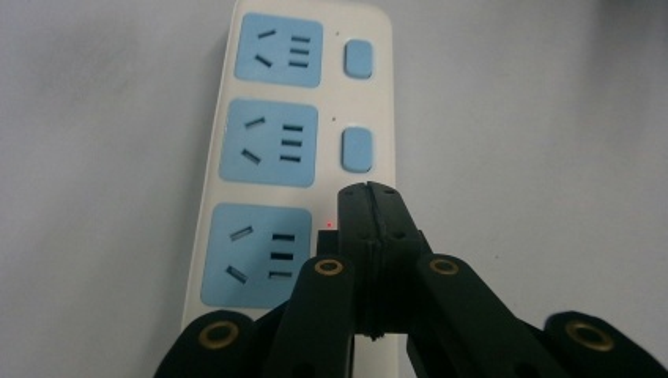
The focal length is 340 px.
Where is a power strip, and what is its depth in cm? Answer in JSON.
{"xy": [303, 136], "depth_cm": 13.3}
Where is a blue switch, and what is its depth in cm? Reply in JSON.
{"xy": [355, 144], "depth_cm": 13.5}
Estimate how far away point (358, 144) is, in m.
0.135
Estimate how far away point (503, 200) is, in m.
0.170
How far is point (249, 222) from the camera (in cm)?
12.1
